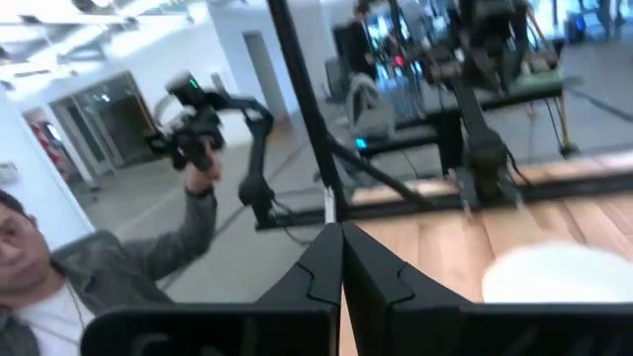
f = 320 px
The spot at pixel (257, 268) lies at roughly 2.49 meters from the camera.
Measured from the camera, the spot at pixel (45, 53) is 4.48 meters away.
Comparing the spot at pixel (500, 107) with the spot at pixel (377, 195), the nearer to the camera is the spot at pixel (377, 195).
Relative to the camera, the spot at pixel (25, 36) sits at a depth of 4.35 meters.
